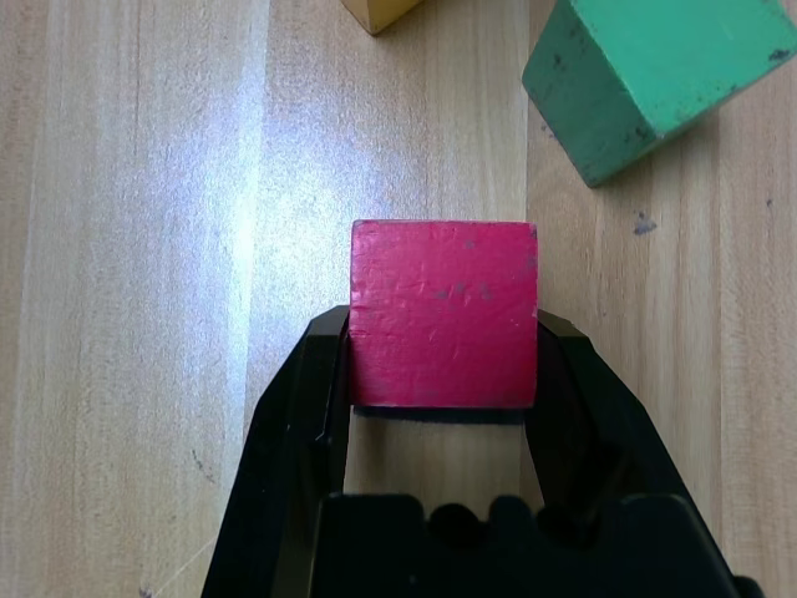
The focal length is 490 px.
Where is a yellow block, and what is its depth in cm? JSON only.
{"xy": [369, 19], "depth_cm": 14.5}
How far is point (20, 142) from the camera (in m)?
0.154
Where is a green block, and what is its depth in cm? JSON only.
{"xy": [620, 74], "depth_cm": 11.2}
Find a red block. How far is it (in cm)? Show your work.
Pixel: (443, 292)
Edge pixels: (350, 313), (536, 316)
Span in pixels = √((536 − 350)² + (316 − 313)²) = 186 px
True span ≈ 4.1 cm
Distance from the camera = focal length × true span ÷ span in pixels = 490 × 4.1 ÷ 186 = 10.8 cm
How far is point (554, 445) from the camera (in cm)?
10.0
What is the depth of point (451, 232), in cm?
11.0
